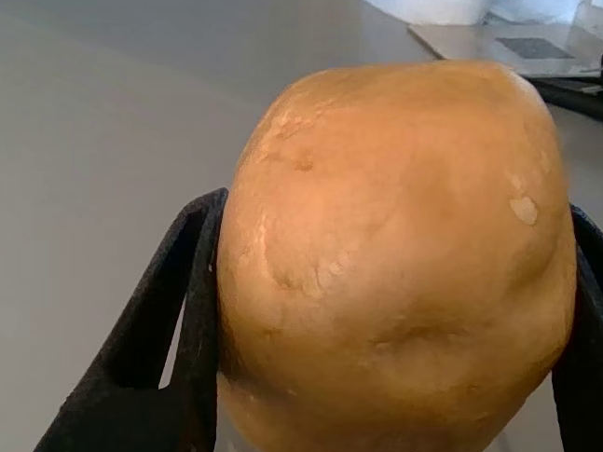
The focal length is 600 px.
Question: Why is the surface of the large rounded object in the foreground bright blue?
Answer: It is tan-brown, not blue.

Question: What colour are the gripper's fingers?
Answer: The gripper's fingers are black.

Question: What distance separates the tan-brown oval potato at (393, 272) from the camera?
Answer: The camera is 8.2 cm from the tan-brown oval potato at (393, 272).

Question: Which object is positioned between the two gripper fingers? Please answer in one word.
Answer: Potato

